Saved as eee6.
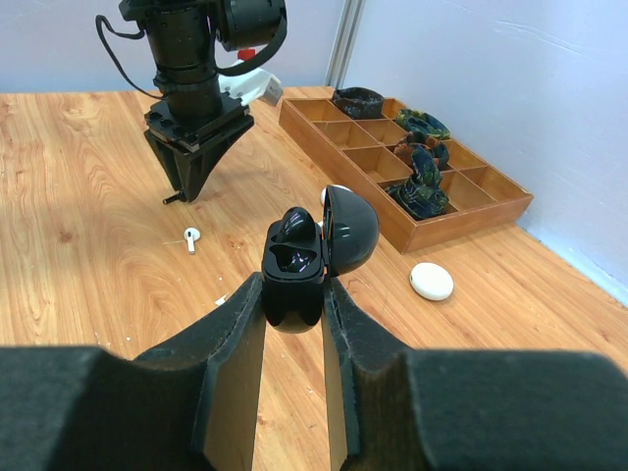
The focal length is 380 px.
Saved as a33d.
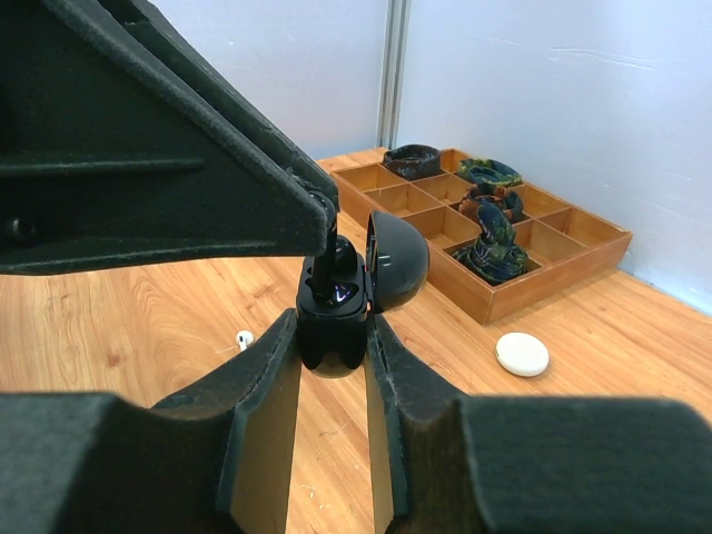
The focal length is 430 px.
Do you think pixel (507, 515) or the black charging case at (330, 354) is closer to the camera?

Pixel (507, 515)

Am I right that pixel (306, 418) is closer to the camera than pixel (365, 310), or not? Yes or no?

No

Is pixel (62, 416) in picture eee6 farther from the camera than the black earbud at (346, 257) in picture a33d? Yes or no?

No

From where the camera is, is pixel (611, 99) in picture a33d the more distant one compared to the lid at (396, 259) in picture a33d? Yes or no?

Yes

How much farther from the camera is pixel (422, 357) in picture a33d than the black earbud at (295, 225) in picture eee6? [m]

0.294 metres

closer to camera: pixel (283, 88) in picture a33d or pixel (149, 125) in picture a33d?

Pixel (149, 125) in picture a33d

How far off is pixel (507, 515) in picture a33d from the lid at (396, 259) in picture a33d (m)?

Approximately 0.090 metres

